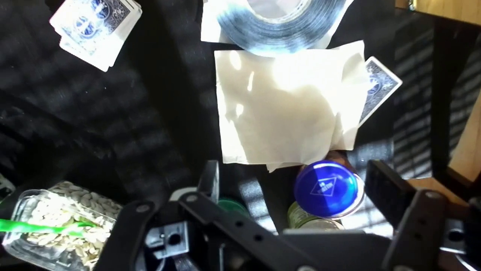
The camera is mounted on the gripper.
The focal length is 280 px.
(1) How far back from the lens is the card at (386, 82)?
Solution: 39.9 centimeters
(2) Range to the blue-lidded jar at (328, 186)?
Solution: 40.0 centimeters
(3) How much jaw opening does the blue-lidded jar at (328, 186) require?
Solution: 10.7 centimeters
(4) How far away from the viewer does the tape at (288, 34) sit?
Solution: 31.5 centimeters
